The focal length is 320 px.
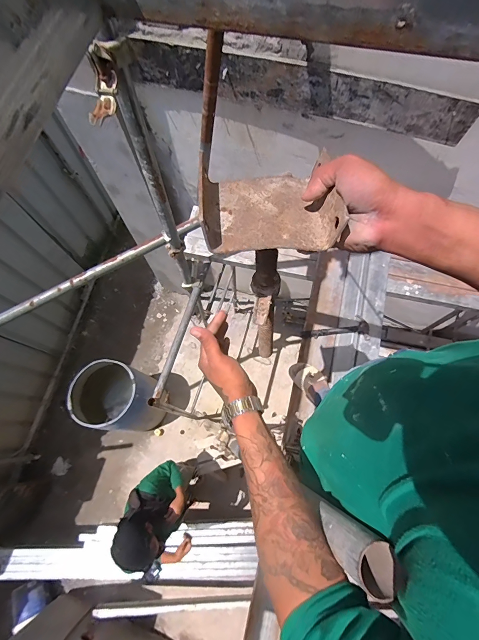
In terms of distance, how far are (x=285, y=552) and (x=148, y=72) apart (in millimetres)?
1870

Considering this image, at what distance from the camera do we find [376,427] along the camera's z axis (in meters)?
0.336

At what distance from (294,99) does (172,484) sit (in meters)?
2.232

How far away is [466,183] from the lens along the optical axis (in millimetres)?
1625

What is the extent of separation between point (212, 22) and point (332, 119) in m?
1.376

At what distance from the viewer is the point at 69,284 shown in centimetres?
137.6

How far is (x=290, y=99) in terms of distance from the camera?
1451 millimetres

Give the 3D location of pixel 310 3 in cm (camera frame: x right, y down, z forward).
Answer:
(6.5, -29.3, 29.8)

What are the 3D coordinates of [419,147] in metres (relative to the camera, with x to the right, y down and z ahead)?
(0.820, -0.788, 1.469)

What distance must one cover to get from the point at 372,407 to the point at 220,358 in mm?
204

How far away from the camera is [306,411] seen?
1463mm

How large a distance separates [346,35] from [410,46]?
62 millimetres

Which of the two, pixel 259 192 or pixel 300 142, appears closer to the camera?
pixel 259 192

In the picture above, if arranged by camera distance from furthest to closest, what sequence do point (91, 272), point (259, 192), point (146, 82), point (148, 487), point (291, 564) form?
point (148, 487) > point (146, 82) > point (91, 272) > point (259, 192) > point (291, 564)

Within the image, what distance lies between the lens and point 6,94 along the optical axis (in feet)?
0.835

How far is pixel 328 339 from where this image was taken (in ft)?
5.105

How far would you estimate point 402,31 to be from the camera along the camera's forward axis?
30.2 cm

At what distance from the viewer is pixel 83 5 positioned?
31.7 cm

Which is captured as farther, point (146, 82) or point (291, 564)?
point (146, 82)

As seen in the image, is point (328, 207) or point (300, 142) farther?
point (300, 142)

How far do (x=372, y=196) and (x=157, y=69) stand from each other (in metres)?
1.618

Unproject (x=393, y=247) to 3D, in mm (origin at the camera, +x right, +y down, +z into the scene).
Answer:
(163, -77, 341)

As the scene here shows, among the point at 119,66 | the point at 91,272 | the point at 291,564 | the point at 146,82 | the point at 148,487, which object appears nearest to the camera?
the point at 291,564
